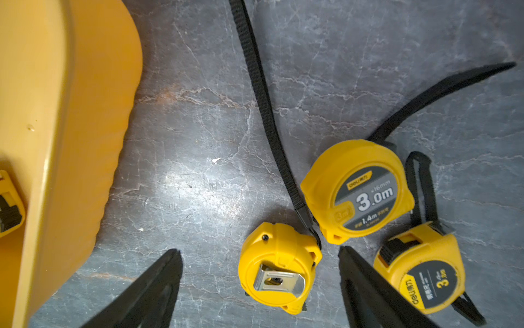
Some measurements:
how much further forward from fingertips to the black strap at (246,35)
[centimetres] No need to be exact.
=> Around 7 centimetres forward.
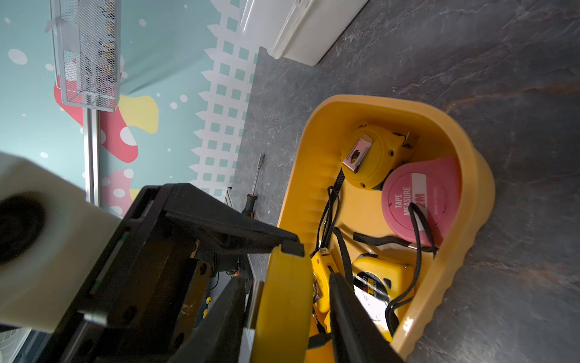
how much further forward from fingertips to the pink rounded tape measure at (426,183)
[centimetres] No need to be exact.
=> Around 7 centimetres forward.
